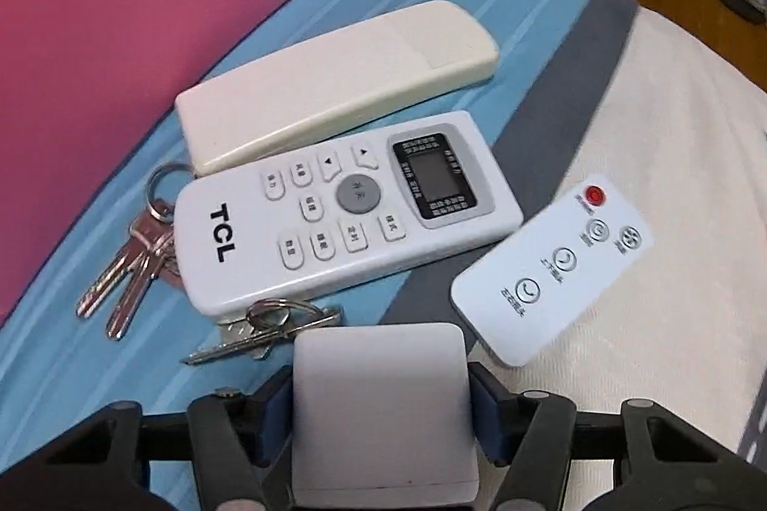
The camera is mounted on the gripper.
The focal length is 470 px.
In camera coordinates, the plain white remote at <320, 87> has a depth of 18.4 centimetres.
Side to side, the width of the small white remote at <546, 274> is about 3.9 centimetres.
The estimated depth of the small white remote at <546, 274> from the camera is 16.9 centimetres.
